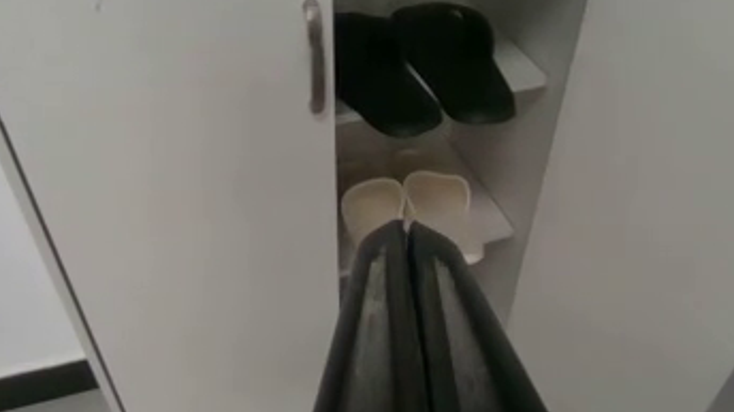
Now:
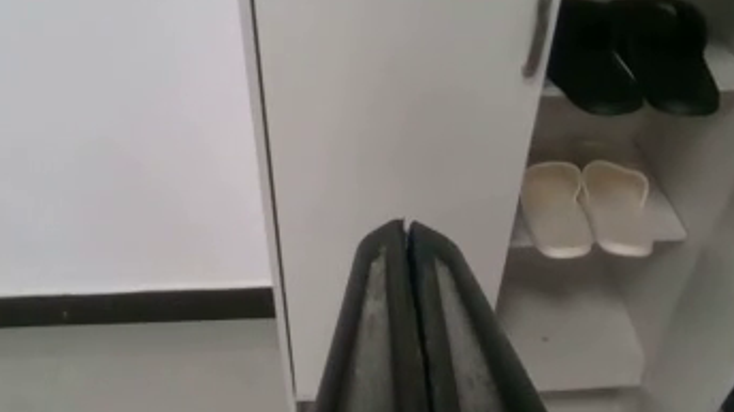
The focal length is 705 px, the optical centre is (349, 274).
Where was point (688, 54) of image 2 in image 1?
[479, 59]
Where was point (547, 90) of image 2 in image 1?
[343, 118]
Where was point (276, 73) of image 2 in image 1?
[30, 151]
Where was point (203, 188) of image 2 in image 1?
[5, 265]
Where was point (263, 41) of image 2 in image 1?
[4, 119]
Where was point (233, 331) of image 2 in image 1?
[76, 408]
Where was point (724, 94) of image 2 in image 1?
[518, 95]
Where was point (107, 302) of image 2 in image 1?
out of view
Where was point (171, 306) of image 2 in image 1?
out of view
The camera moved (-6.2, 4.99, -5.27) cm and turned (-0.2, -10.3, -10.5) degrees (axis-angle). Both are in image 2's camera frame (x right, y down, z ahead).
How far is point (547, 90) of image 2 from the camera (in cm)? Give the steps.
Match in image 1: (343, 118)
Lens distortion: small
With the camera's turn undone = (343, 118) rotated by (0.2, 10.3, 10.5) degrees = (500, 126)
Parallax in x = 500 − 547 = -47 px
Pixels from centre = 500 − 349 = 151 px
Depth = (focal length × move right − pixels from centre × move ahead) ÷ parallax = (705 × (-6.2) − 151 × (-5.27)) ÷ (-47) = (-4371 − (-795.77)) ÷ (-47) = -3575.23 ÷ (-47) = 76.1 cm
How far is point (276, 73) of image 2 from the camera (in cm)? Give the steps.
Match in image 1: (30, 151)
Lens distortion: small
With the camera's turn undone = (30, 151) rotated by (0.2, 10.3, 10.5) degrees = (197, 114)
Parallax in x = 197 − 276 = -79 px
Pixels from centre = 197 − 349 = -152 px
Depth = (focal length × move right − pixels from centre × move ahead) ÷ parallax = (705 × (-6.2) − (-152) × (-5.27)) ÷ (-79) = (-4371 − 801.04) ÷ (-79) = -5172.04 ÷ (-79) = 65.5 cm
